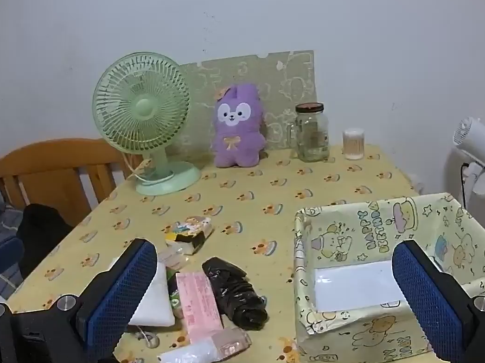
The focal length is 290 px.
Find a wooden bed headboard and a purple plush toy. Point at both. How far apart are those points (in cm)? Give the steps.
Wooden bed headboard: at (47, 166), depth ≈ 84.2 cm
Purple plush toy: at (238, 144), depth ≈ 70.9 cm
Difference in the image plane ≈ 77.8 cm
Depth difference = 84.2 − 70.9 = 13.3 cm
Straight-line distance = √(difference in the image plane² + depth difference²) = √(77.8² + 13.3²) = 78.9 cm
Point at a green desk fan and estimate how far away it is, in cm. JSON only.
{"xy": [140, 96], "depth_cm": 50.9}
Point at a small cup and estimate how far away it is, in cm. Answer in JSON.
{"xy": [351, 135], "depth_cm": 68.5}
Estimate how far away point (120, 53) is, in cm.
73.4
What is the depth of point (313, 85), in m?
0.766
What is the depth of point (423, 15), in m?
0.674
